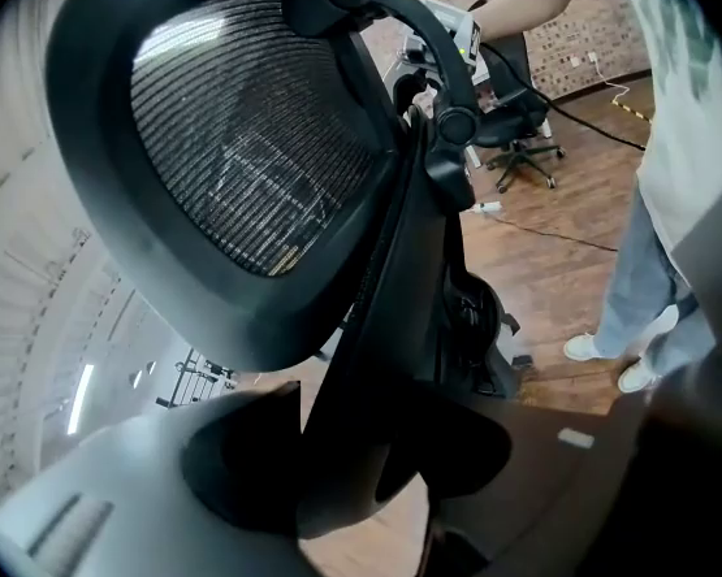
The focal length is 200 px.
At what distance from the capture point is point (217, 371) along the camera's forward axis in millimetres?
3121

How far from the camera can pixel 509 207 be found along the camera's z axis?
1194mm

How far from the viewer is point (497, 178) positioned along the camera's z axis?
4.496 ft

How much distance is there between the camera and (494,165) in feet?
4.716

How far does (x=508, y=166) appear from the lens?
132.1cm

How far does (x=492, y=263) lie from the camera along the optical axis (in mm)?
1159

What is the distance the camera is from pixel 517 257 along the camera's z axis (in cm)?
104.0
